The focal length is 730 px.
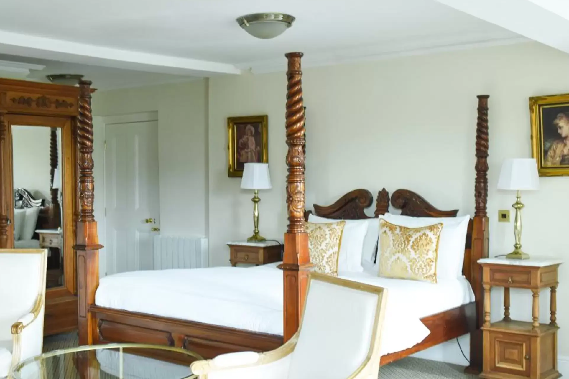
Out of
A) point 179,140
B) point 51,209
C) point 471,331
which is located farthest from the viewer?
point 179,140

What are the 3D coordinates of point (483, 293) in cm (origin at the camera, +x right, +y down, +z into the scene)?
(136, 71, 507)

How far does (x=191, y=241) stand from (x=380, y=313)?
4.55 m

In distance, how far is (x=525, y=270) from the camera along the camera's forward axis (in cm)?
471

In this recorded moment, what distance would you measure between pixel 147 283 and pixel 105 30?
1.71 m

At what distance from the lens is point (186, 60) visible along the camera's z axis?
20.0 ft

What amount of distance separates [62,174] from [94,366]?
2.94 metres

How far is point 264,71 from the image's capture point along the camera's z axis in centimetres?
640

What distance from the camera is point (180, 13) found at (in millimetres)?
4430

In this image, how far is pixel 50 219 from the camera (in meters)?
6.12

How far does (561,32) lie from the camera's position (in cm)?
391

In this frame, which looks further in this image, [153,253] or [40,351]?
[153,253]

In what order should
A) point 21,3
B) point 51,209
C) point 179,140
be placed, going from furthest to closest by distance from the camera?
point 179,140 > point 51,209 > point 21,3

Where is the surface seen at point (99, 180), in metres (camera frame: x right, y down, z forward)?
(-2.08, -0.10, 8.14)

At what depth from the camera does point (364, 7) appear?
172 inches

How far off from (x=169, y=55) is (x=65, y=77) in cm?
171

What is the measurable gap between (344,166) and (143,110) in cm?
262

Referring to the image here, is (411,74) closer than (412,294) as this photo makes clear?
No

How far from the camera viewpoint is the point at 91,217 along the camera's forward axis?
4751 mm

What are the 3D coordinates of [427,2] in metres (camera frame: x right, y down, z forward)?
(0.82, -1.08, 4.25)

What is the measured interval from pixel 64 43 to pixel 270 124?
6.45 feet

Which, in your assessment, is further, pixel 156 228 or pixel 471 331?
pixel 156 228

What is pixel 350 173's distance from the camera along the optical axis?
597 centimetres
